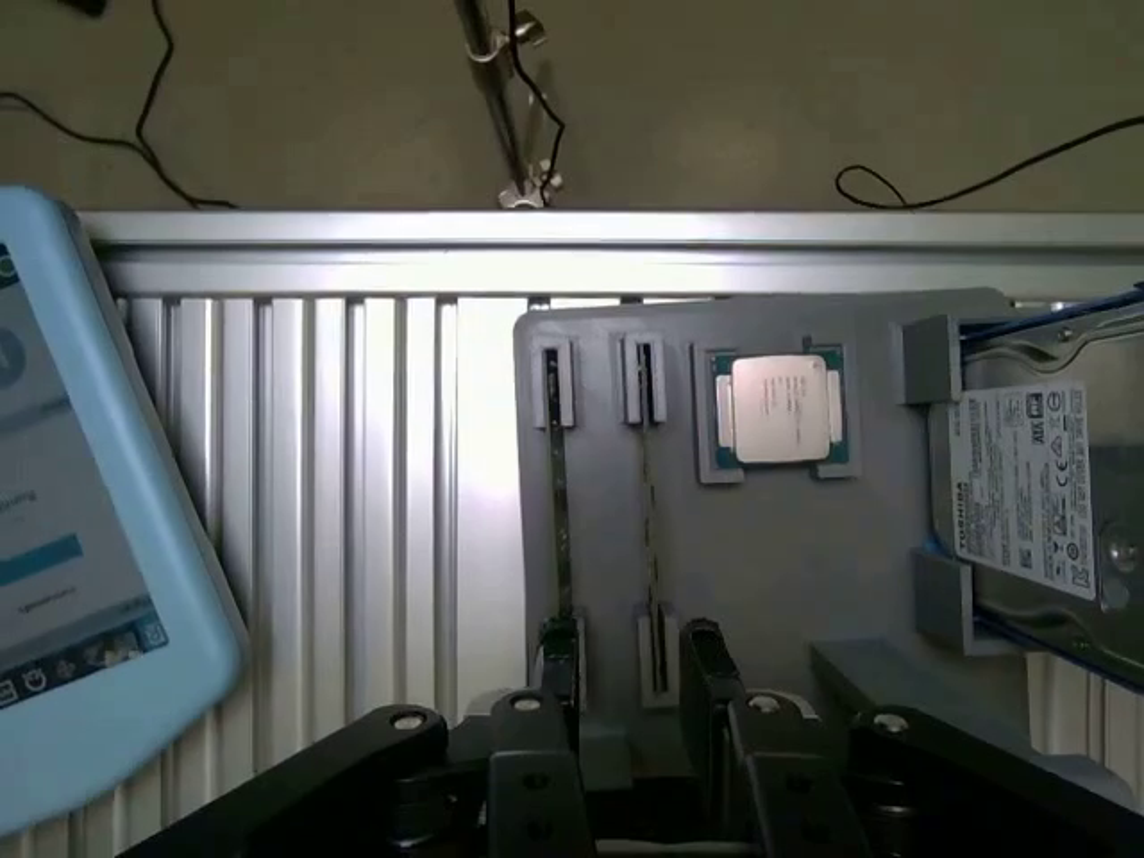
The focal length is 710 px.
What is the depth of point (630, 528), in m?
0.289
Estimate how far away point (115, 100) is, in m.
1.122
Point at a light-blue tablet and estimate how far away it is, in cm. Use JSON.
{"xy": [120, 626], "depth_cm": 26.4}
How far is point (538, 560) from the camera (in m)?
0.291
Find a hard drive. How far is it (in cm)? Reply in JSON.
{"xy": [1039, 451], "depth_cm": 21.2}
